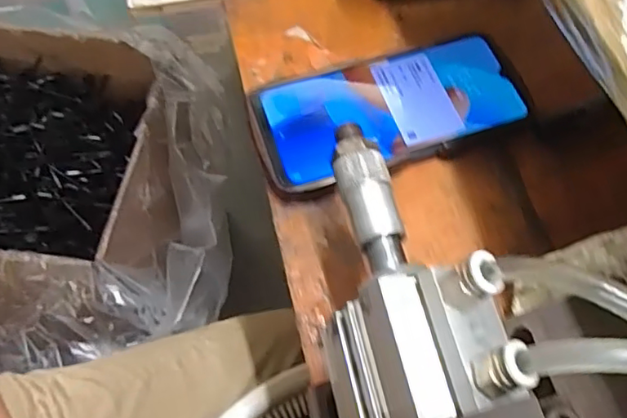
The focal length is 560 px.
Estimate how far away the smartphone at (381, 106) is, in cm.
34.0
